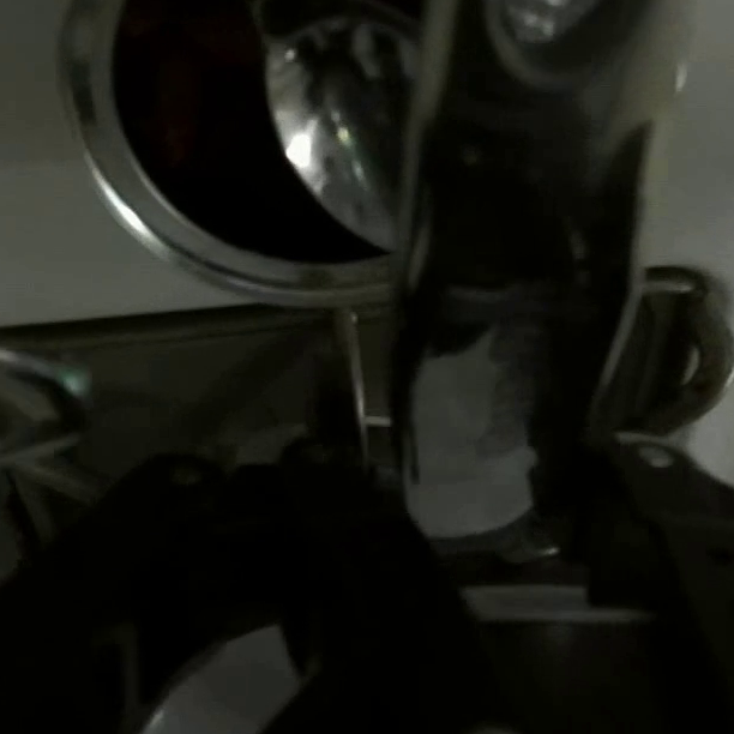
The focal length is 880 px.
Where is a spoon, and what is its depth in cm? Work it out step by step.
Pixel: (337, 37)
Endpoints: (265, 76), (402, 15)
Apparent span = √((402 − 265)² + (76 − 15)²) = 150 px
Real span ≈ 2.4 cm
Distance from the camera = focal length × real span / apparent span = 880 × 2.4 / 150 = 14.1 cm
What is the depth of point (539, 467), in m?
0.141
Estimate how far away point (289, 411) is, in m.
0.298
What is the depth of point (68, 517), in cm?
30.5
